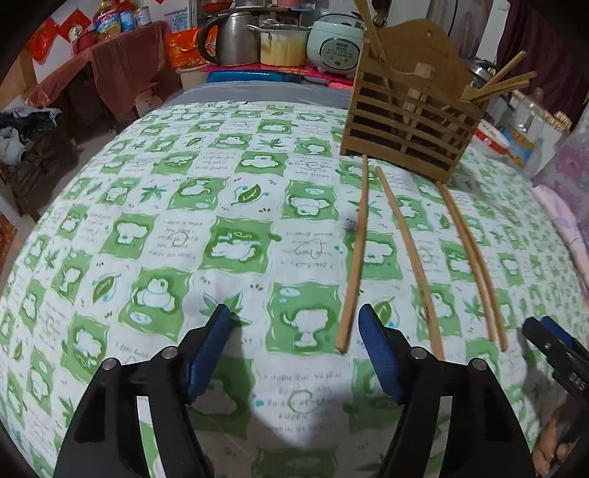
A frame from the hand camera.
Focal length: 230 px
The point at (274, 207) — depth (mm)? Somewhere near 169mm.
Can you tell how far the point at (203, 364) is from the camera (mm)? Estimated at 72mm.
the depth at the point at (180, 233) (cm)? Looks like 14.6cm.
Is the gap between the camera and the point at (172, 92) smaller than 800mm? no
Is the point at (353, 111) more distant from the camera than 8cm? yes
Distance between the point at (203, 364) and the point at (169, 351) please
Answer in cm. approx 1.4cm
